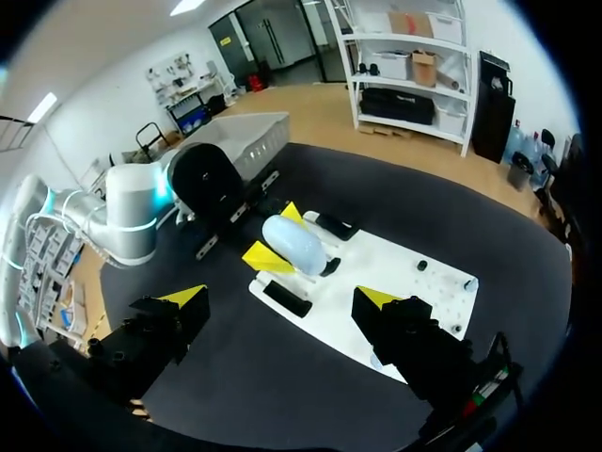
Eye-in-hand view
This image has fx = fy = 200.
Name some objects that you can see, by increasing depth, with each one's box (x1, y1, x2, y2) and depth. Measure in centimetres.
- white board: [249, 212, 477, 382]; 24.4 cm
- white storage box: [179, 113, 290, 182]; 39.1 cm
- white metal shelf: [358, 113, 465, 144]; 131.5 cm
- black case: [359, 89, 435, 125]; 147.8 cm

